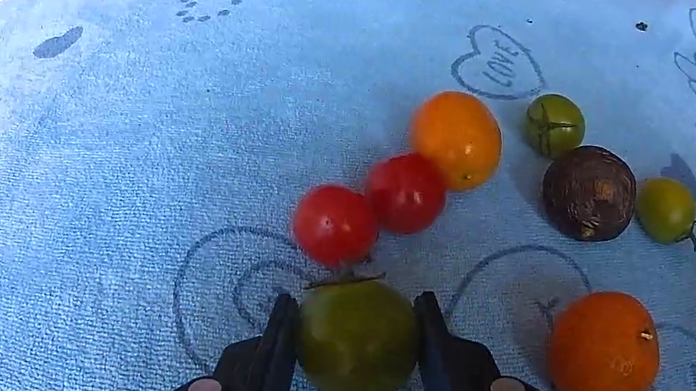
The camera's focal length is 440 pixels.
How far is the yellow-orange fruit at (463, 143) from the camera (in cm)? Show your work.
True size ≈ 3.9 cm
Edge pixels: (424, 102), (493, 174)
Size in pixels = √((493 − 424)² + (174 − 102)²) = 100 px
Depth = focal length × true size ÷ size in pixels = 440 × 3.9 ÷ 100 = 17.2 cm
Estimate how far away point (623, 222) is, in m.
0.153
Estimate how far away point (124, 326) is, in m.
0.122
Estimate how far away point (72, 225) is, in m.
0.143
